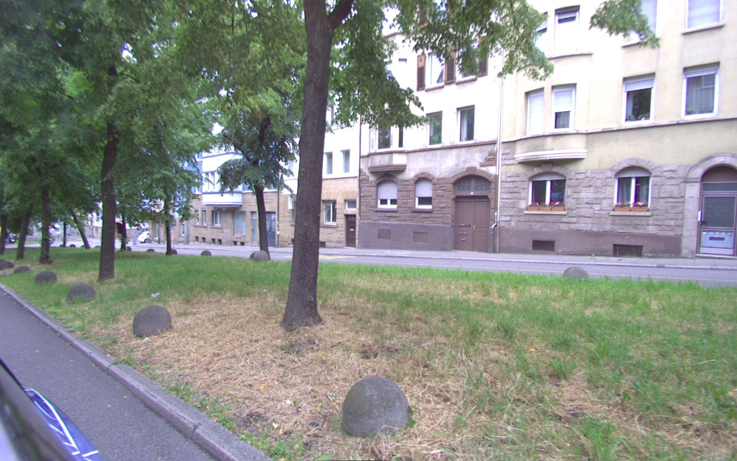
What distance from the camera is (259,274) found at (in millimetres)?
9776

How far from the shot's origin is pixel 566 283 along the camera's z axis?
6.92m

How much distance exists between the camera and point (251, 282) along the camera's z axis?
8.23 m

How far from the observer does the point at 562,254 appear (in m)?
16.3

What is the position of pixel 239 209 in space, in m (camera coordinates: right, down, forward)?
(-10.82, -1.63, 33.62)

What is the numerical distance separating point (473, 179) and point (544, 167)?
3.43 meters

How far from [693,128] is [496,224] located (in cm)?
782

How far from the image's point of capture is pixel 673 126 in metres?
13.9

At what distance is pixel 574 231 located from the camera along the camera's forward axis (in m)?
16.0

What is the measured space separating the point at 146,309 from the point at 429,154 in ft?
51.5

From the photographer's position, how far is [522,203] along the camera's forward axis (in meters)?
17.4

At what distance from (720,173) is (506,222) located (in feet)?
24.6

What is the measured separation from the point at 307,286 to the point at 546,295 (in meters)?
4.29

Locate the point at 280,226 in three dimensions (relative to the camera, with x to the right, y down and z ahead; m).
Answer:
(-6.36, -0.17, 29.65)

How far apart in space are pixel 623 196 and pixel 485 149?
19.8 ft

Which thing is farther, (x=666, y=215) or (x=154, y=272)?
(x=666, y=215)

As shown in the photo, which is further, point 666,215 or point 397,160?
point 397,160

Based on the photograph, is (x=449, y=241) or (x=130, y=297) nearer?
(x=130, y=297)

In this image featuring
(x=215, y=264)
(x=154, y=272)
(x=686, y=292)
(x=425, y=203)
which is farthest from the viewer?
(x=425, y=203)

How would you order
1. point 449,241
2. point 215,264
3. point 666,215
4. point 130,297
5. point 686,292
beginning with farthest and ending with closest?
point 449,241
point 666,215
point 215,264
point 130,297
point 686,292

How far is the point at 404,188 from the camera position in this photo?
71.3 ft

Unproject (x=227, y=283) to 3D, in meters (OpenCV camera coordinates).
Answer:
(-2.86, 1.12, 8.07)

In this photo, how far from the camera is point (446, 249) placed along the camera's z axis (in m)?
19.9
